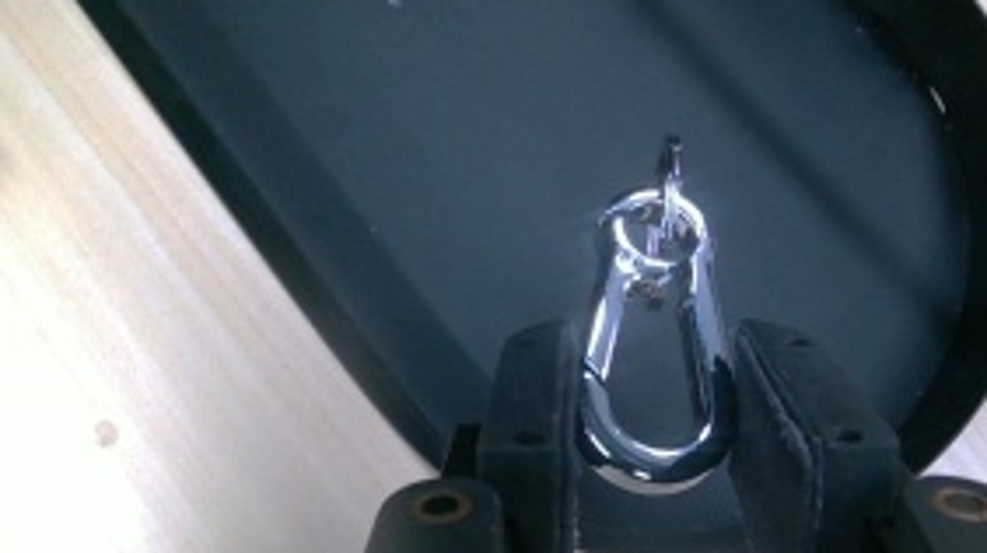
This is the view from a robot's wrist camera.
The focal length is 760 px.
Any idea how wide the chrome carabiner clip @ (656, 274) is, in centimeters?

1.9 centimeters.

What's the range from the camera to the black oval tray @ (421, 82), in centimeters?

19.2 centimeters.

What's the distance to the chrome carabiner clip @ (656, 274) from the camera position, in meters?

0.116 meters.

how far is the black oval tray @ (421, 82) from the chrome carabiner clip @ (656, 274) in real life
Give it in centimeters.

10.7 centimeters.

